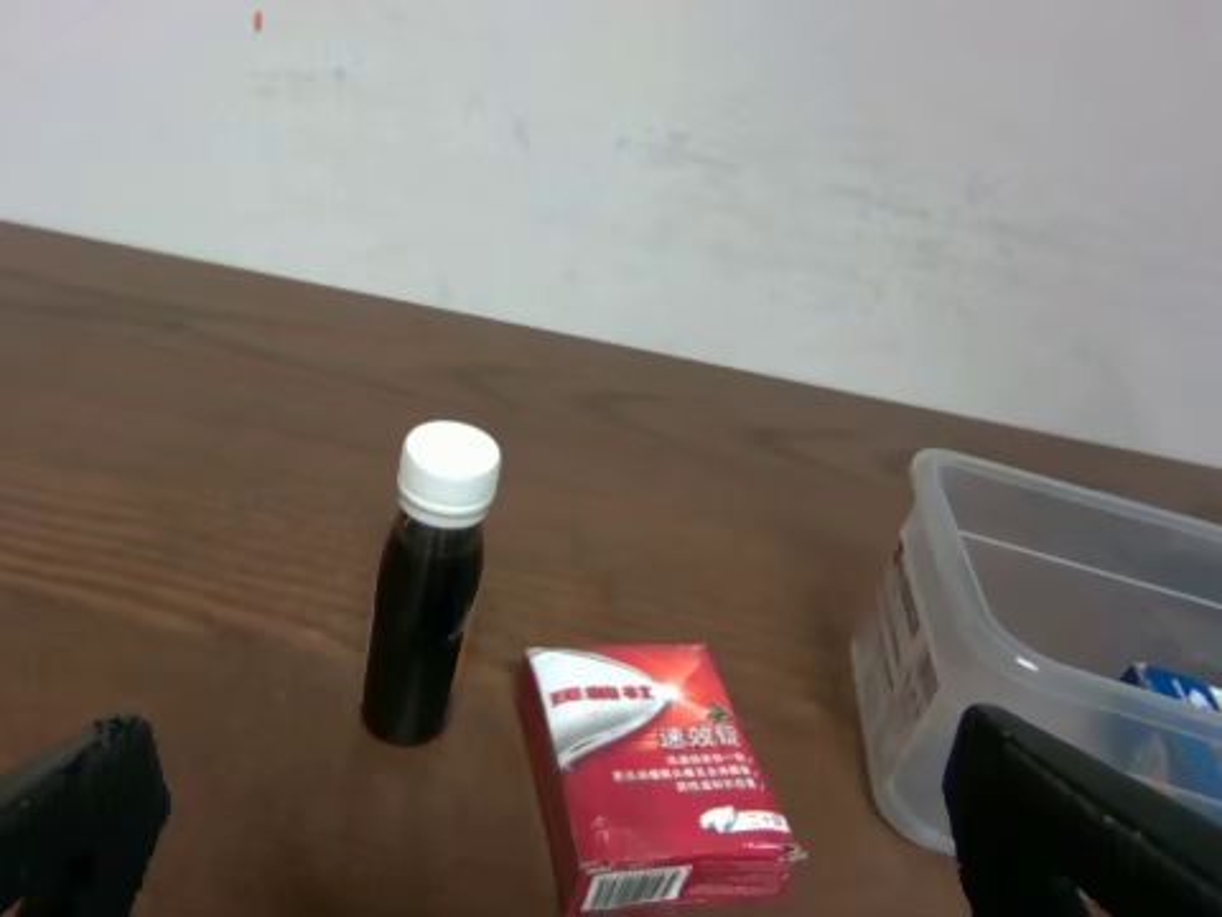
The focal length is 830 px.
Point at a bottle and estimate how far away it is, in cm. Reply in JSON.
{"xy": [431, 571], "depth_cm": 25.0}
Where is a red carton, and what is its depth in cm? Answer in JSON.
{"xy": [668, 829], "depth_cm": 24.4}
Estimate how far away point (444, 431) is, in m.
0.245
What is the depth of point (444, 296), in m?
0.586
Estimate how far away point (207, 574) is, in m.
0.340
